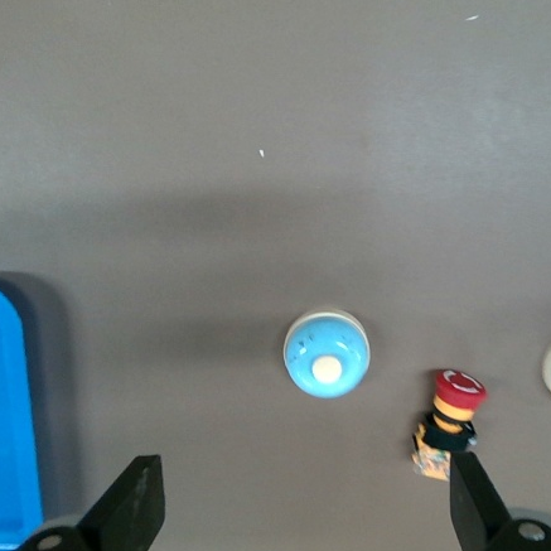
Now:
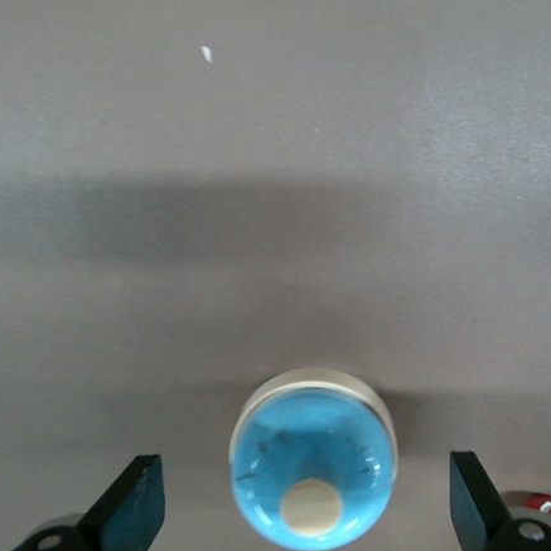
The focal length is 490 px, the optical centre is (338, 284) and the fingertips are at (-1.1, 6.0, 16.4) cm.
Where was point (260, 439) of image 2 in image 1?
[300, 340]
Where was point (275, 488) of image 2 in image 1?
[308, 361]
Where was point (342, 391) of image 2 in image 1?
[341, 318]
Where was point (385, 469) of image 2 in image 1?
[363, 355]
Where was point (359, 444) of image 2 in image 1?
[350, 343]
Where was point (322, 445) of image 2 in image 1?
[331, 341]
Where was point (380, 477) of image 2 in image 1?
[360, 358]
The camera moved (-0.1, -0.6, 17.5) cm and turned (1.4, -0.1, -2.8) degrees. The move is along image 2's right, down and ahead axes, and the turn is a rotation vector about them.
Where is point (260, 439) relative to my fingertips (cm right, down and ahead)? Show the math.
Match in image 1: (300, 340)
Lens distortion: small
Corrected for the turn = (300, 340) rotated by (-1.4, 0.1, 2.8) degrees = (298, 350)
Shift in y = 350 - 439 = -89 px
Pixels from centre = 350 - 284 = 66 px
Depth = (focal length · move down - pixels from centre · move ahead) / shift = (490 · (-0.6) - 66 · 17.5) / (-89) = (-294 - 1155) / (-89) = -1449 / (-89) = 16.3 cm
Right of the camera = (x - centre x) · depth / focal length = (260 - 338) · 16.3 / 490 = -2.6 cm
Down from the camera = (y - centre y) · depth / focal length = (439 - 284) · 16.3 / 490 = 5.2 cm
Offset = (right, down, depth) - fingertips = (-2.6, 5.2, 16.3) - (-1.1, 6.0, 16.4) = (-1.5, -0.8, -0.1) cm
Between the fingers? yes
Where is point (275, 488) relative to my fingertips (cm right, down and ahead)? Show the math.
Match in image 1: (308, 361)
Lens distortion: small
Corrected for the turn = (308, 361) rotated by (-1.4, 0.1, 2.8) degrees = (305, 372)
Shift in y = 372 - 488 = -116 px
Pixels from centre = 372 - 284 = 88 px
Depth = (focal length · move down - pixels from centre · move ahead) / shift = (490 · (-0.6) - 88 · 17.5) / (-116) = (-294 - 1540) / (-116) = -1834 / (-116) = 15.8 cm
Right of the camera = (x - centre x) · depth / focal length = (275 - 338) · 15.8 / 490 = -2.0 cm
Down from the camera = (y - centre y) · depth / focal length = (488 - 284) · 15.8 / 490 = 6.6 cm
Offset = (right, down, depth) - fingertips = (-2.0, 6.6, 15.8) - (-1.1, 6.0, 16.4) = (-0.9, 0.6, -0.6) cm
Between the fingers? yes
